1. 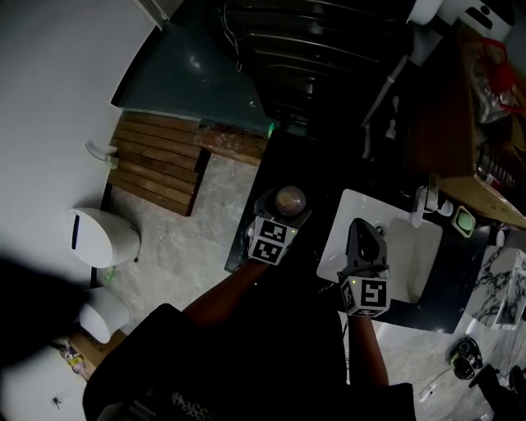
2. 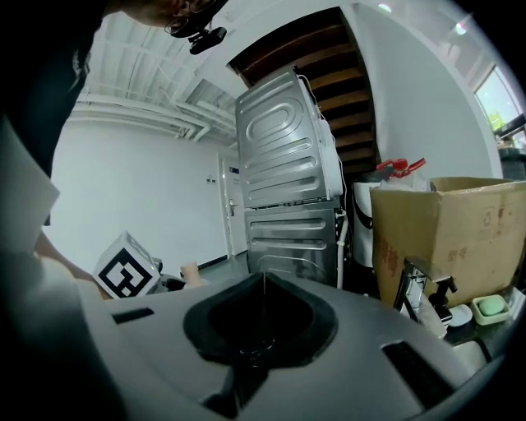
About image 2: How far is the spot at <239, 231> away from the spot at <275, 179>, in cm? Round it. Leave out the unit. 207
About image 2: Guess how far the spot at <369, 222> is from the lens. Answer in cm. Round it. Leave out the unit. 84
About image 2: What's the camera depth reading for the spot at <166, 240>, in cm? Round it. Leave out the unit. 147
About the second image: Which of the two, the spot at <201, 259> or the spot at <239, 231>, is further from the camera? spot at <239, 231>
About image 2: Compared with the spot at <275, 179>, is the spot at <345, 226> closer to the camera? Yes
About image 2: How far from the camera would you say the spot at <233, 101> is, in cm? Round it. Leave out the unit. 153
